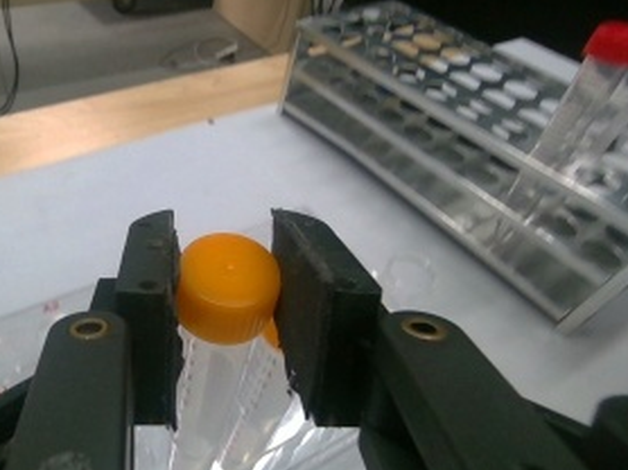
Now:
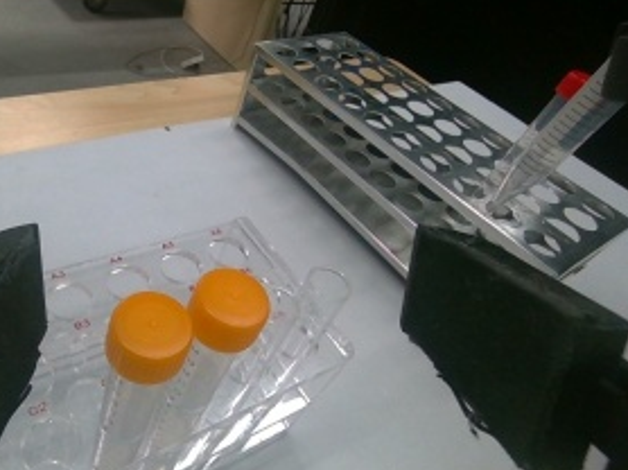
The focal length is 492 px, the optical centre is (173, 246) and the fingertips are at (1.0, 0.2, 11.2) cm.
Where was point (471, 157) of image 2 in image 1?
[548, 120]
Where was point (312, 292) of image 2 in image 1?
[392, 285]
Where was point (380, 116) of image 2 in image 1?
[440, 85]
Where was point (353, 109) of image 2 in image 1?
[409, 81]
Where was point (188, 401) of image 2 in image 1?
[263, 412]
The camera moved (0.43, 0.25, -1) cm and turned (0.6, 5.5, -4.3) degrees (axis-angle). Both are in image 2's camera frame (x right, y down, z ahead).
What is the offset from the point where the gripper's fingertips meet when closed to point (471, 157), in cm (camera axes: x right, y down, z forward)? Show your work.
Match in image 1: (548, 120)
Lens distortion: small, but the parallax is too slight for a reliable depth
Estimated depth: about 30.3 cm
Right of the camera: about 18.5 cm
Down from the camera: about -5.6 cm
From the fingertips = (right, down, depth) - fingertips = (18.5, -5.6, 30.3) - (1.0, 0.2, 11.2) = (17.5, -5.8, 19.1) cm
Between the fingers? no
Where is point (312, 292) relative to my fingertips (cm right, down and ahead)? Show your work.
Match in image 1: (392, 285)
Lens distortion: small
With the camera's turn undone = (392, 285) rotated by (-0.6, -5.5, 4.3) degrees = (334, 303)
Disparity in x = 334 - 312 = 22 px
Pixels from centre = 334 - 173 = 161 px
Depth = (focal length * move right - pixels from centre * move ahead) / disparity = (492 * 0.43 - 161 * (-1)) / 22 = (211.56 - (-161)) / 22 = 372.56 / 22 = 16.9 cm
Right of the camera = (x - centre x) * depth / focal length = (312 - 173) * 16.9 / 492 = 4.8 cm
Down from the camera = (y - centre y) * depth / focal length = (292 - 246) * 16.9 / 492 = 1.6 cm
From the fingertips = (right, down, depth) - fingertips = (4.8, 1.6, 16.9) - (1.0, 0.2, 11.2) = (3.8, 1.4, 5.7) cm
Between the fingers? no
